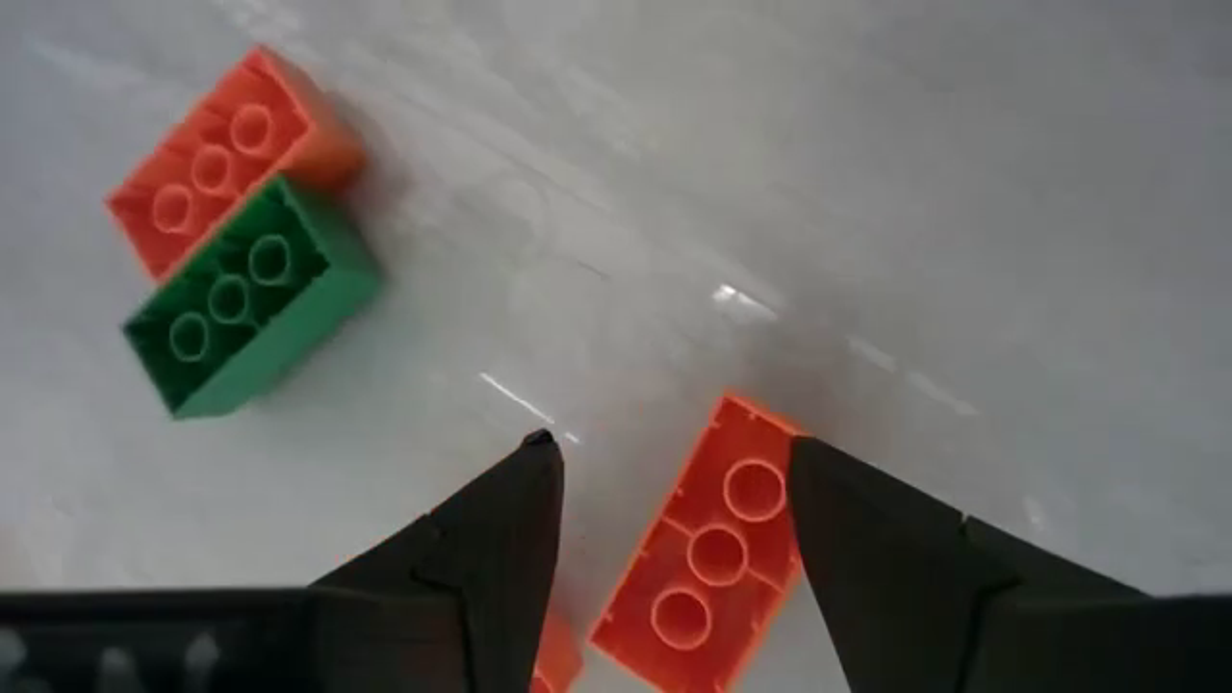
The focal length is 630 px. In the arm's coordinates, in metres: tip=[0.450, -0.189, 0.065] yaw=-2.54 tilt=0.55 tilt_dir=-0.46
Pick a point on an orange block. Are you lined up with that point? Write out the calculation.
Orange block: at (707, 551)
Spot straight below the gripper: (700, 456)
Offset right in the picture ≈ 0.001 m
Offset up in the picture ≈ -0.019 m
Picture right, in the arm's axes = (cos(yaw), sin(yaw)) = (cos(-2.54), sin(-2.54)) = (-0.824, -0.566)
Picture up, in the arm's axes = (-sin(yaw), cos(yaw)) = (0.566, -0.824)
Move = offset right * picture right + offset up * picture up = 0.001 * (-0.824, -0.566) + (-0.019) * (0.566, -0.824) = (-0.012, 0.015) m
Goal = tip + move = (0.450, -0.189) + (-0.012, 0.015) = (0.438, -0.174) m
Distance to move = sqrt((-0.012)^2 + 0.015^2) = 0.019 m
Lined up (within 0.02 m)? 0.019 < 0.02, so yes
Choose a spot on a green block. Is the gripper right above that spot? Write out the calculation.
Green block: at (245, 299)
Spot straight below the gripper: (700, 456)
Offset right in the picture ≈ -0.121 m
Offset up in the picture ≈ 0.041 m
Picture right, in the arm's axes = (cos(yaw), sin(yaw)) = (cos(-2.54), sin(-2.54)) = (-0.824, -0.566)
Picture up, in the arm's axes = (-sin(yaw), cos(yaw)) = (0.566, -0.824)
Move = offset right * picture right + offset up * picture up = -0.121 * (-0.824, -0.566) + 0.041 * (0.566, -0.824) = (0.123, 0.035) m
Goal = tip + move = (0.450, -0.189) + (0.123, 0.035) = (0.573, -0.154) m
Distance to move = sqrt(0.123^2 + 0.035^2) = 0.128 m
Lined up (within 0.02 m)? 0.128 >= 0.02, so no
